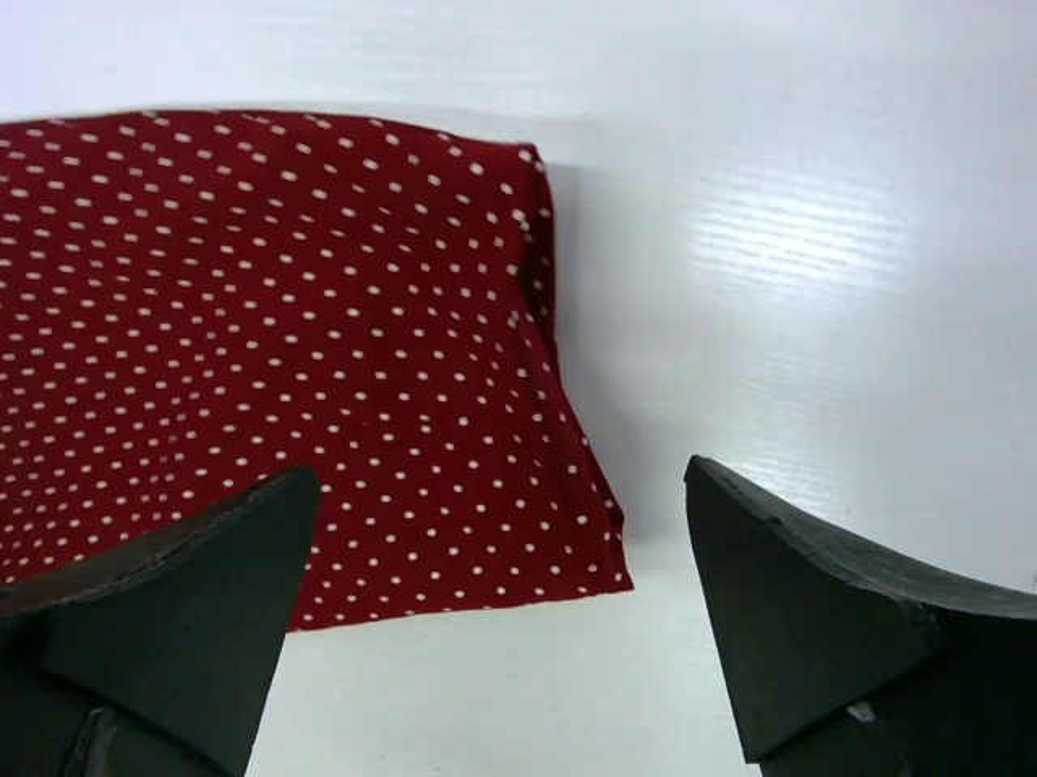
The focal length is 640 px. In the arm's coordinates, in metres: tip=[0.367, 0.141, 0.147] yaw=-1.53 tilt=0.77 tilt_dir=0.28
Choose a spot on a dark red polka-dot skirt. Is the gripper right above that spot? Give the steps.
Dark red polka-dot skirt: pixel (247, 295)
Where the gripper would land: (564, 411)
Error right in the image ≈ -0.132 m
Error up in the image ≈ 0.045 m
Image right, in the arm's axes = (cos(yaw), sin(yaw)) = (cos(-1.53), sin(-1.53)) = (0.041, -0.999)
Image up, in the arm's axes = (-sin(yaw), cos(yaw)) = (0.999, 0.041)
Move = error right × image right + error up × image up = -0.132 × (0.041, -0.999) + 0.045 × (0.999, 0.041) = (0.040, 0.134) m
New position = tip + move = (0.367, 0.141) + (0.040, 0.134) = (0.407, 0.275) m
Distance to move = √(0.040² + 0.134²) = 0.140 m
Lined up (within 0.02 m)? 0.140 ≥ 0.02, so no
